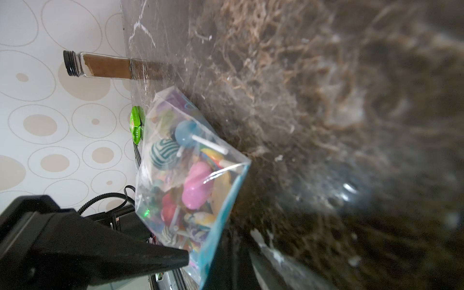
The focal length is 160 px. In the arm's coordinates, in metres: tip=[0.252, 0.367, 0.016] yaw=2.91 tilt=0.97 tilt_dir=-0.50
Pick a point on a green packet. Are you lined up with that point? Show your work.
Green packet: at (137, 118)
Spot straight below the gripper: (238, 233)
Error right in the image ≈ -0.357 m
Error up in the image ≈ 0.035 m
Image right, in the arm's axes = (cos(yaw), sin(yaw)) = (cos(2.91), sin(2.91)) = (-0.973, 0.230)
Image up, in the arm's axes = (-sin(yaw), cos(yaw)) = (-0.230, -0.973)
Move = error right · image right + error up · image up = -0.357 · (-0.973, 0.230) + 0.035 · (-0.230, -0.973) = (0.339, -0.116) m
Goal = tip + move = (0.252, 0.367) + (0.339, -0.116) = (0.591, 0.251) m
Distance to move = √(0.339² + (-0.116)²) = 0.358 m
Lined up (within 0.02 m)? 0.358 ≥ 0.02, so no
